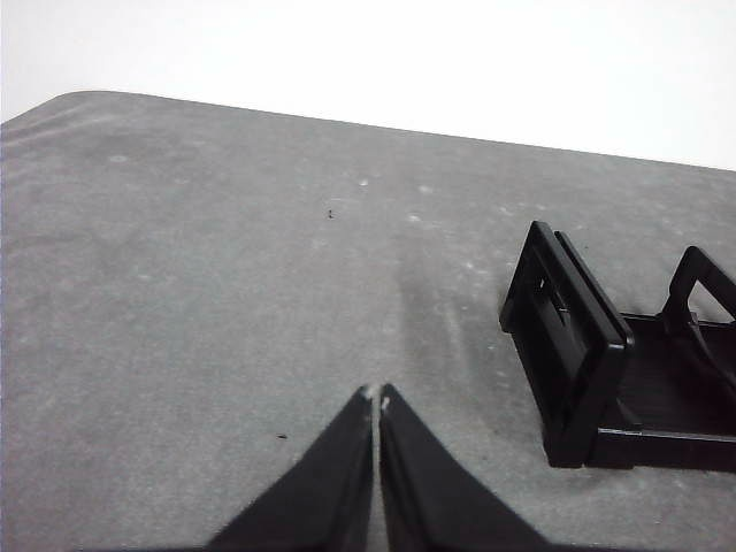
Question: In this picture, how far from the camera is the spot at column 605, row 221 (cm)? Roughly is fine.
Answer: 54cm

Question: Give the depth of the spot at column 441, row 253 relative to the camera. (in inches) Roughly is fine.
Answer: 17in

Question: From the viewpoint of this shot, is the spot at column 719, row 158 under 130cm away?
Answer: Yes

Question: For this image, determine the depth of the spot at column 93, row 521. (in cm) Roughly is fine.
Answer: 21cm

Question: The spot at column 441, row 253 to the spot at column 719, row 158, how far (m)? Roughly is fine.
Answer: 0.52m

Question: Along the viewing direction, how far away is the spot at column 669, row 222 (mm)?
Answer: 555mm

